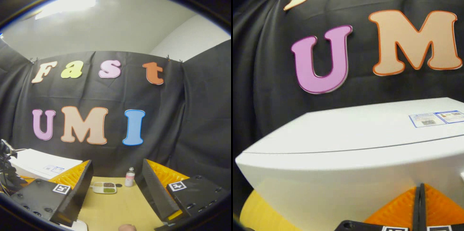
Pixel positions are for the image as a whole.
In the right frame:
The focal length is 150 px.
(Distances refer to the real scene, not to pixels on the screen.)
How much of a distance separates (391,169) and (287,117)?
2.309 feet

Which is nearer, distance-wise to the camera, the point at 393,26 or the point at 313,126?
the point at 313,126

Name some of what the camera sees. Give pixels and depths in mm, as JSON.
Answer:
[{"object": "white microwave", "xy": [378, 155], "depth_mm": 127}]

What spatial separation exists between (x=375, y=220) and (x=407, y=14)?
2.239 feet

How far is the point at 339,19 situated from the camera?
1.805 ft

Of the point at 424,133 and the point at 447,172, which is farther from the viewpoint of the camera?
the point at 424,133

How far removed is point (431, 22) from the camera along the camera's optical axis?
420 mm

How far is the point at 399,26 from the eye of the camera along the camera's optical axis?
0.47 m

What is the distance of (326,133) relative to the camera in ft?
0.71

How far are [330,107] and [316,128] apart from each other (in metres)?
0.40

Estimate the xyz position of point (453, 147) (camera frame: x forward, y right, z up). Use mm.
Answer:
(106, 89, -33)

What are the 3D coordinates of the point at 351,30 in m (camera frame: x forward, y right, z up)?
(0.541, -0.028, 0.388)

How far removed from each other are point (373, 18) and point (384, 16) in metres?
0.04

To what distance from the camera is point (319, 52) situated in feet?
2.01

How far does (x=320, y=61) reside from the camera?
619 millimetres

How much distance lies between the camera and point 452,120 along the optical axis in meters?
0.16

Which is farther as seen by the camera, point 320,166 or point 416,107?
point 416,107

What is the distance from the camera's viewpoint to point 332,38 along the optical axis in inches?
22.61
